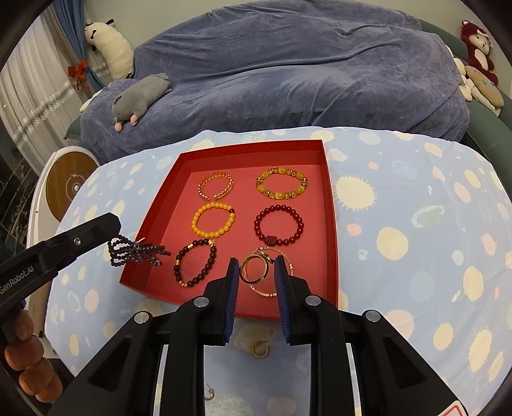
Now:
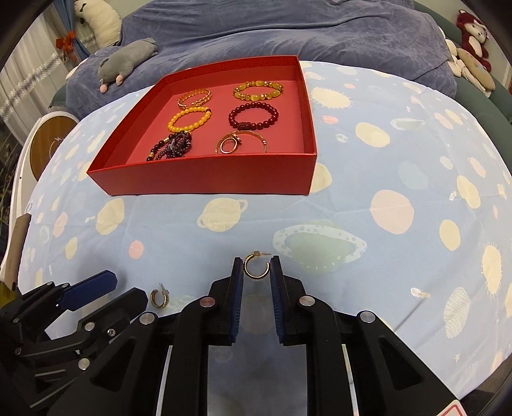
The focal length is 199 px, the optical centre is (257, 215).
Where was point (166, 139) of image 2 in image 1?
[191, 246]
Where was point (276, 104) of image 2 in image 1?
[301, 206]
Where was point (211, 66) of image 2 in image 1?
[230, 148]
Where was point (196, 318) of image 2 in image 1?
on the gripper
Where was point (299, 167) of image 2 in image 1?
hidden
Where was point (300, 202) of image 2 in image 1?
hidden
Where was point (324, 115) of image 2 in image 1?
[348, 224]
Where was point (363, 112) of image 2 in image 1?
[386, 211]
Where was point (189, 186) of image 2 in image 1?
hidden
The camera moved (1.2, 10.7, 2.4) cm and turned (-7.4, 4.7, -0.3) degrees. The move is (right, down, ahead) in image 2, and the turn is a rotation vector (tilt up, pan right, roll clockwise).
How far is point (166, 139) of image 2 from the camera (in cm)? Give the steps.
In image 1: (191, 246)
Lens distortion: too large to triangulate
Estimated depth ≈ 23.3 cm
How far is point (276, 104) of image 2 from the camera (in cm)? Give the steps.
In image 1: (301, 206)
Lens distortion: too large to triangulate
Estimated depth ≈ 24.5 cm
